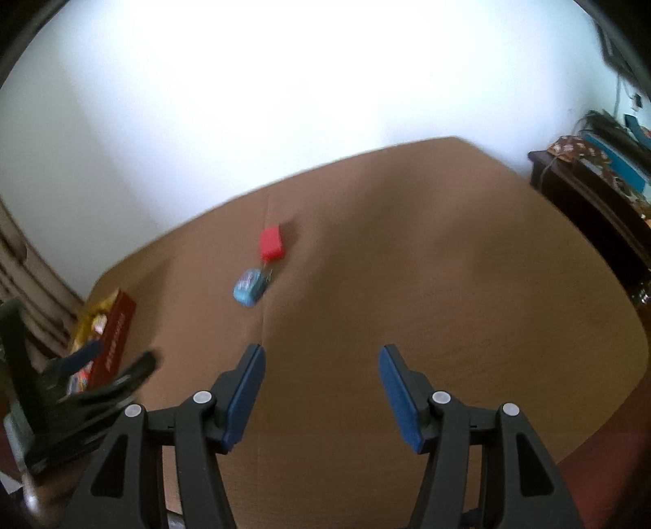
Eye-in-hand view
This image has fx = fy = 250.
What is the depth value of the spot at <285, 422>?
About 20.2 centimeters
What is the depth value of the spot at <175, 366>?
About 28.8 centimeters
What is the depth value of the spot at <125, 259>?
About 65.7 centimeters
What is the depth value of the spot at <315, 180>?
About 48.3 centimeters
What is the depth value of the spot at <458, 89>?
About 35.6 centimeters
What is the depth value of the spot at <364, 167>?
About 45.8 centimeters
